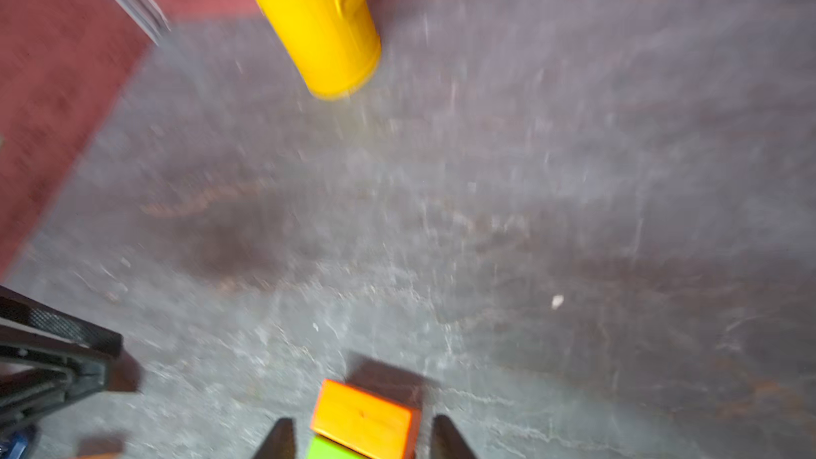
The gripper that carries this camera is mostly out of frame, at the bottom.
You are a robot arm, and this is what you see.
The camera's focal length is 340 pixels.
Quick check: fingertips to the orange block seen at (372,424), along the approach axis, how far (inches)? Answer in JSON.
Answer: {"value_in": 2.8}
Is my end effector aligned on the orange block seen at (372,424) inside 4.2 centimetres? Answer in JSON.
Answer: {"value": false}
